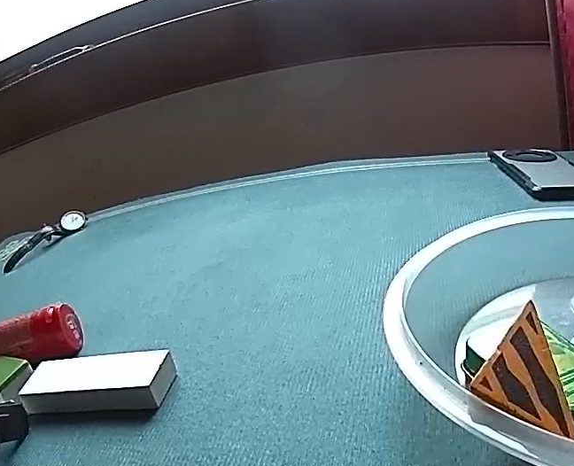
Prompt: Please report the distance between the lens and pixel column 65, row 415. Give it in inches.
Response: ~10.4 in

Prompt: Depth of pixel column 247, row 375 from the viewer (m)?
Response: ~0.261 m

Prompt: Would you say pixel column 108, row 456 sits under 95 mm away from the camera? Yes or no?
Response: no

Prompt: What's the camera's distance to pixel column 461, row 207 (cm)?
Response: ~43.1 cm

